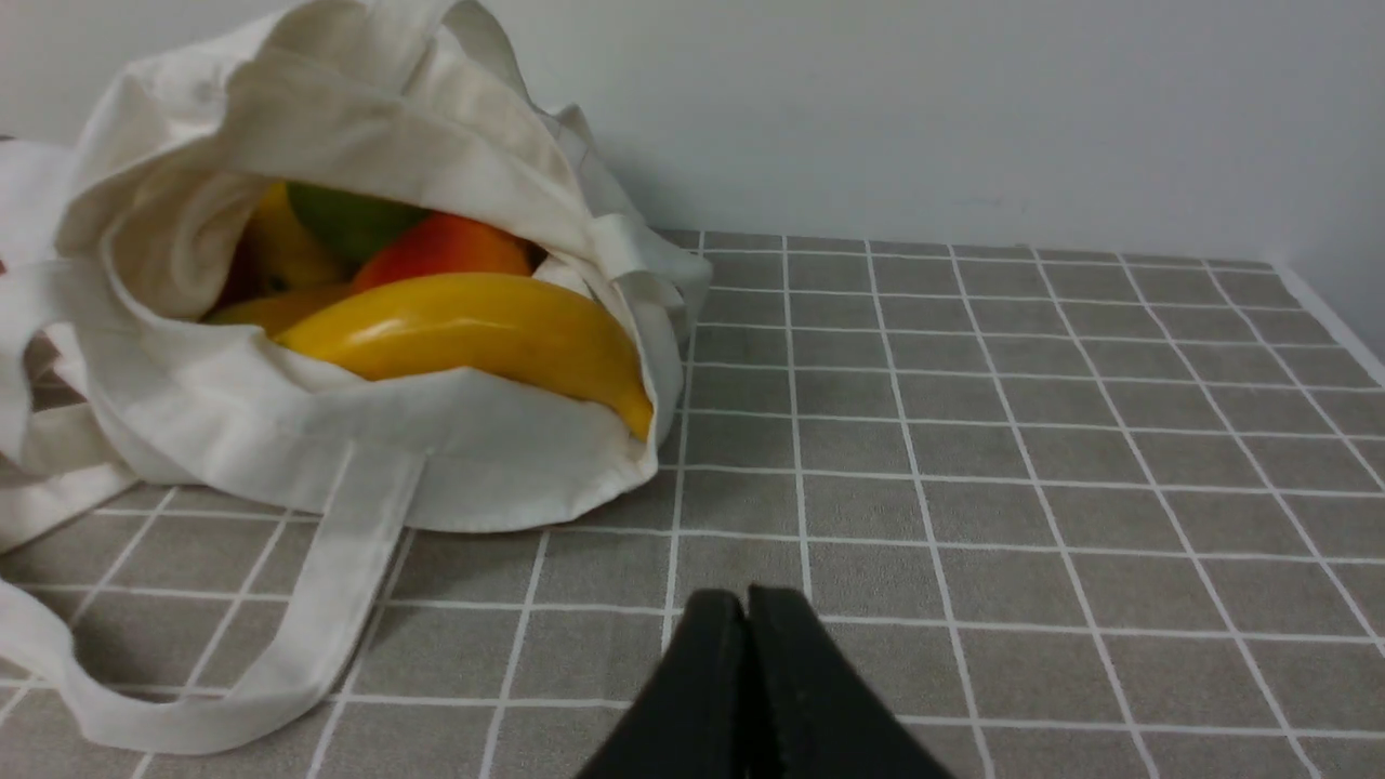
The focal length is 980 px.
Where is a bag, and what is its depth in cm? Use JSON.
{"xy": [339, 98], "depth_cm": 37.4}
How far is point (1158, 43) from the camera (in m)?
0.522
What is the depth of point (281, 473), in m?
0.325
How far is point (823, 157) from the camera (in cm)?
56.8
